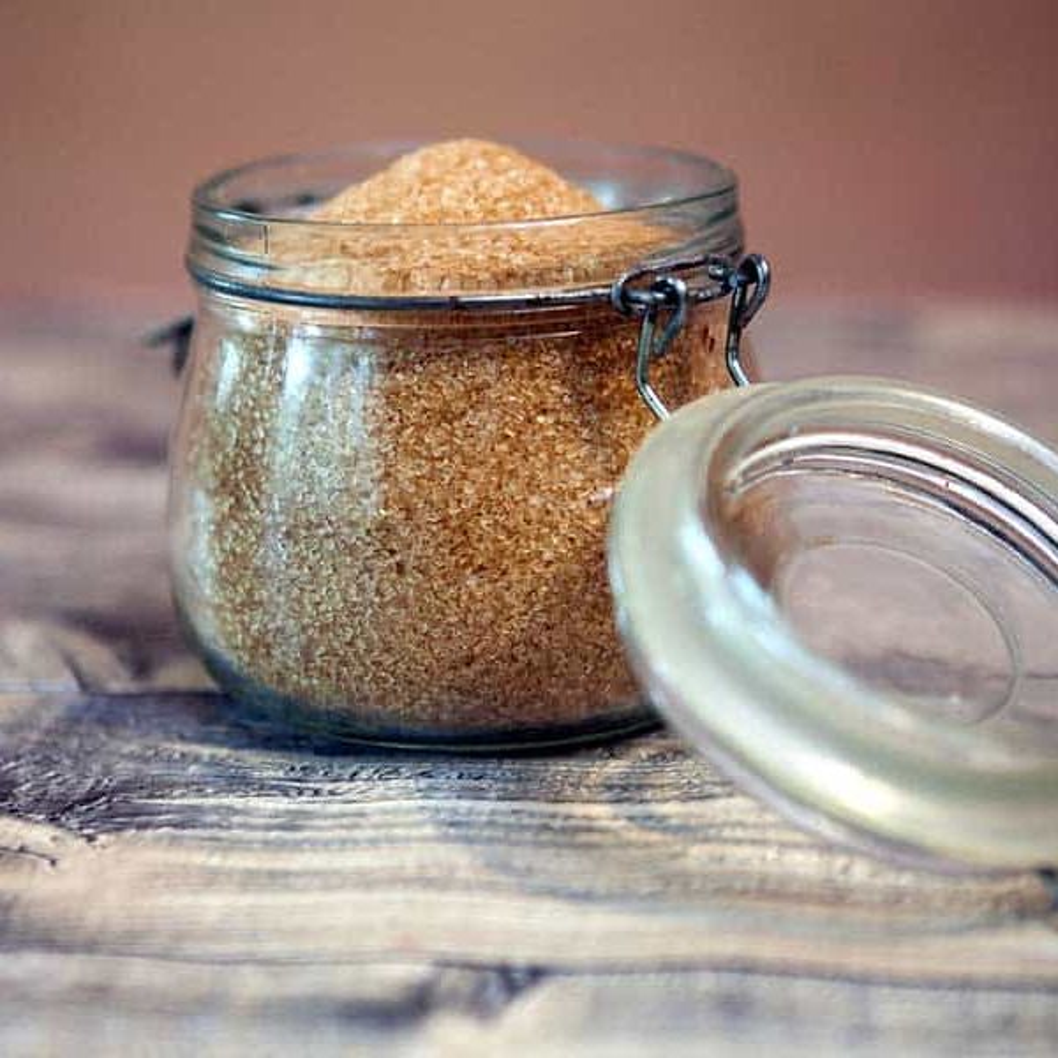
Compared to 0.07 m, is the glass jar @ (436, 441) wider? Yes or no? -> yes
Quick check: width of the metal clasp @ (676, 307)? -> 0.026 m
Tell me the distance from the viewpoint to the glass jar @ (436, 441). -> 0.433 m
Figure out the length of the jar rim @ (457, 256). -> 0.099 m
